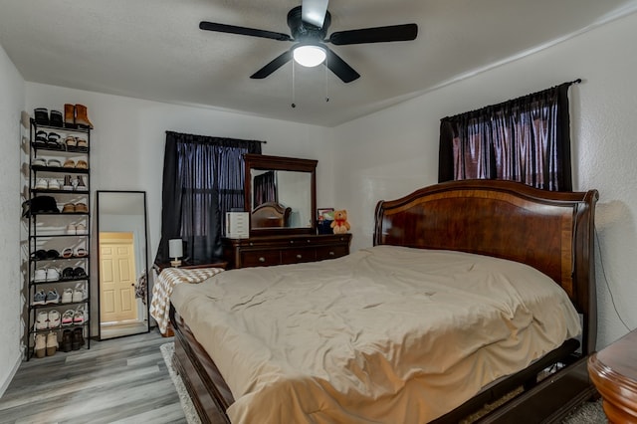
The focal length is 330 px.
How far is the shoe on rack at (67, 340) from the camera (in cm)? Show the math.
Edges: (68, 329), (65, 352)
Real span ≈ 22.5 cm
Span in the image = √((68 - 65)² + (352 - 329)²) = 23 px
Depth = focal length · real span / span in the image = 330 · 22.5 / 23 = 322.8 cm
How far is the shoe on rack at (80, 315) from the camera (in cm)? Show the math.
Edges: (80, 304), (80, 324)
Real span ≈ 19.4 cm
Span in the image = 324 - 304 = 20 px
Depth = focal length · real span / span in the image = 330 · 19.4 / 20 = 320.1 cm
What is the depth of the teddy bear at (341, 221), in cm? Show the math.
Edges: (341, 209), (341, 233)
Real span ≈ 34.3 cm
Span in the image = 233 - 209 = 24 px
Depth = focal length · real span / span in the image = 330 · 34.3 / 24 = 471.6 cm
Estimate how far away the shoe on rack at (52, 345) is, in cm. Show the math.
Edges: (51, 331), (50, 356)
Real span ≈ 23.0 cm
Span in the image = √((51 - 50)² + (356 - 331)²) = 25 px
Depth = focal length · real span / span in the image = 330 · 23.0 / 25 = 303.6 cm
